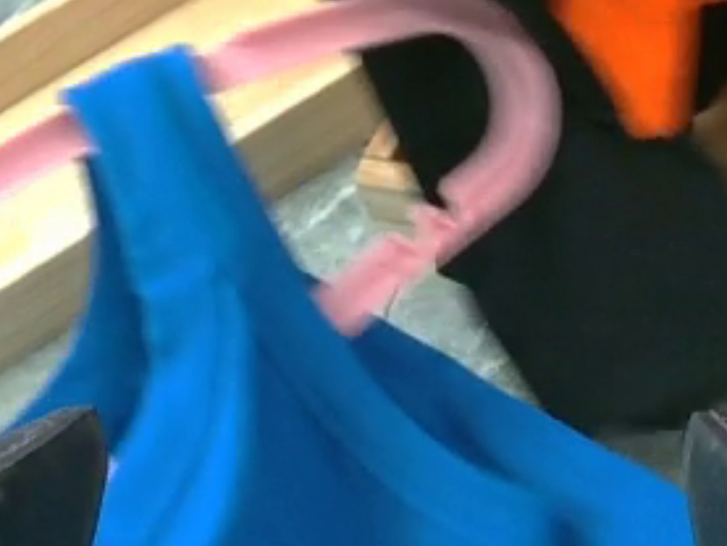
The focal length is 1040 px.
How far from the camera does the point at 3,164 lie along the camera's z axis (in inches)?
12.09

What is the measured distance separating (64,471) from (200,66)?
0.677 ft

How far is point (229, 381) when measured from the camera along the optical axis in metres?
0.319

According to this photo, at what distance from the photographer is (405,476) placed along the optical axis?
347mm

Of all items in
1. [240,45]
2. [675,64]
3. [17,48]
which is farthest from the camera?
[17,48]

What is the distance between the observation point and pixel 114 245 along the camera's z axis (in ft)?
1.059

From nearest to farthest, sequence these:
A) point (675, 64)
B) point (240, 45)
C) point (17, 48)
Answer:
point (675, 64) → point (240, 45) → point (17, 48)

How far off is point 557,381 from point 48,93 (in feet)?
1.573

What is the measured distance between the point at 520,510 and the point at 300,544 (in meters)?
0.078

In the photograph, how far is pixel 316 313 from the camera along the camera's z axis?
33.3 cm

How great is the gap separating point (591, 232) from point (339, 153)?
0.279 metres

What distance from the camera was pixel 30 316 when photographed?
588 millimetres

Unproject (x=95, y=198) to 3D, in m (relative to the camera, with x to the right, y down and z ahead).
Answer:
(-0.081, -0.022, 0.318)

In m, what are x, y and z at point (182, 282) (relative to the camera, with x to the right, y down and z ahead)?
(-0.055, 0.003, 0.320)

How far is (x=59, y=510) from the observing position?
0.134 meters

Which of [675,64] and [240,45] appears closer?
[675,64]

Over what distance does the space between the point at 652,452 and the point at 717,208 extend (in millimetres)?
152

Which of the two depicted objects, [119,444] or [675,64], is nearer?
[675,64]

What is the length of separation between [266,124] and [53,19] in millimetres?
233

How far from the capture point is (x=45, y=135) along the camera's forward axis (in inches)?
12.19

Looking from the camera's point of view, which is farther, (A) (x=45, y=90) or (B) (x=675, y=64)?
(A) (x=45, y=90)

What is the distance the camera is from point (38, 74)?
743mm

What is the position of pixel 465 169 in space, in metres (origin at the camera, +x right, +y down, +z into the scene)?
(0.037, -0.037, 0.371)
